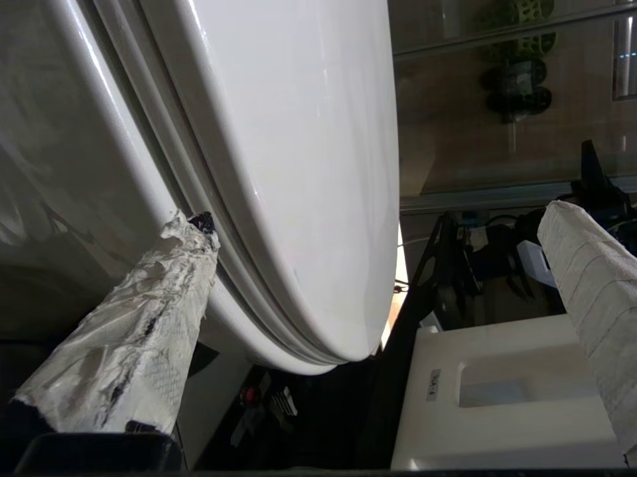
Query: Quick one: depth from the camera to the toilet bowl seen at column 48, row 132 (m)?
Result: 0.176 m, roughly.
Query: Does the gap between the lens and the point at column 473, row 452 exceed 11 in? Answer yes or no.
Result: Yes
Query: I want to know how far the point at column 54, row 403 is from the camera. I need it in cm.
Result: The point at column 54, row 403 sits about 7.5 cm away.
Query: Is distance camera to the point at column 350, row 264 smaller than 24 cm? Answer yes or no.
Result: No
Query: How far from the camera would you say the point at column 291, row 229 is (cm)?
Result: Estimated at 22.8 cm.
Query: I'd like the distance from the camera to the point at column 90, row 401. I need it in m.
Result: Looks like 0.076 m.
